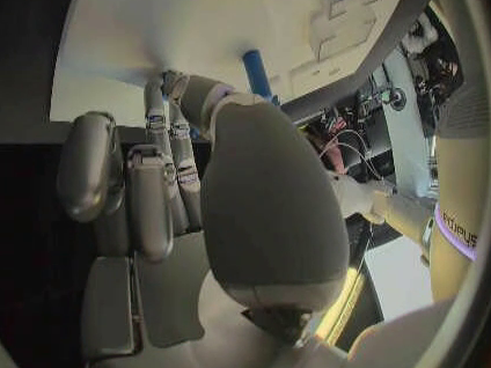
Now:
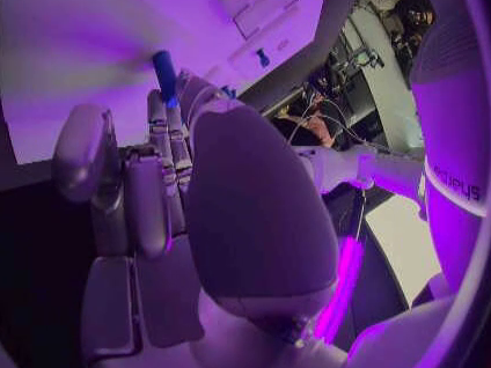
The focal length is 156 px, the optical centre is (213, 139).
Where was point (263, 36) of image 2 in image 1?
[326, 61]
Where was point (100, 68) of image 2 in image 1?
[190, 44]
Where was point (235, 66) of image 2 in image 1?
[292, 80]
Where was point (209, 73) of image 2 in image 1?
[269, 80]
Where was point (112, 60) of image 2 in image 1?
[206, 41]
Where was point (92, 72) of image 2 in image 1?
[181, 44]
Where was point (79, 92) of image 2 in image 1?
[157, 60]
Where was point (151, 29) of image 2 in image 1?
[252, 25]
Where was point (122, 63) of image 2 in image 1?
[212, 46]
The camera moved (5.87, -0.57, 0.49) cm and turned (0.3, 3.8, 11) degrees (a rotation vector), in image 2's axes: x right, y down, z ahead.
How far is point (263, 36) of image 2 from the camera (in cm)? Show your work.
Same point in image 1: (326, 61)
Lens distortion: too large to triangulate
Estimated depth ≈ 17.9 cm
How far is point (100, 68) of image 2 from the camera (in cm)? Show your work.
Same point in image 1: (190, 44)
Lens distortion: too large to triangulate
Estimated depth ≈ 10.4 cm
